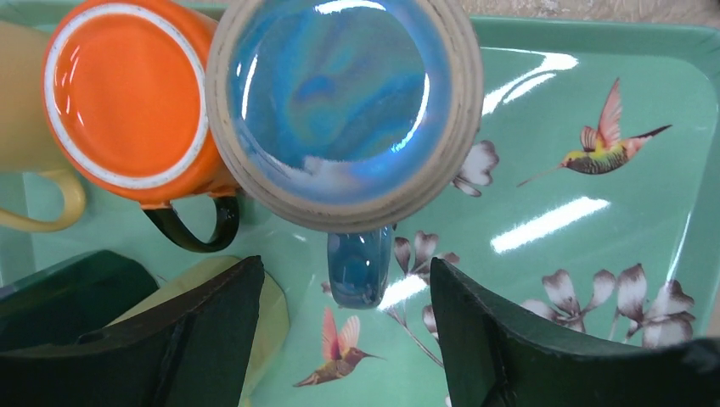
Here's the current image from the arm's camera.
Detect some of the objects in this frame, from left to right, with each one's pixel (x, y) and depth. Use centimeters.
- beige mug: [27, 144]; 18.0 cm
- orange mug: [123, 80]; 14.0 cm
- blue mug: [344, 119]; 10.1 cm
- green hummingbird tray: [586, 197]; 20.9 cm

